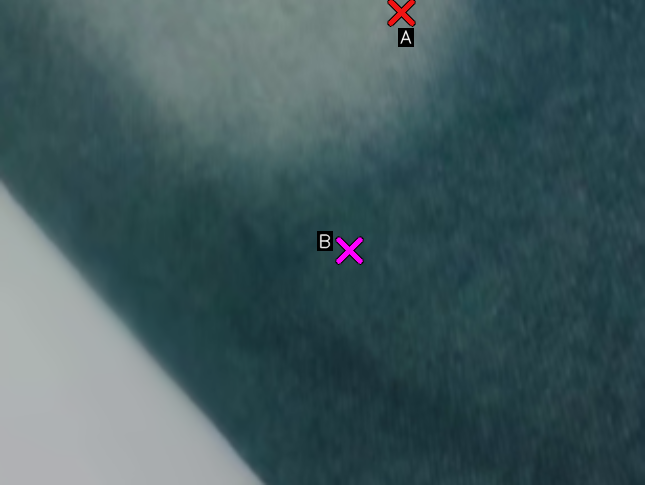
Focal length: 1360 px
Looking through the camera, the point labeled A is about 26.5 centimeters away.
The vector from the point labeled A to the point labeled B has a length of 4.9 centimeters.
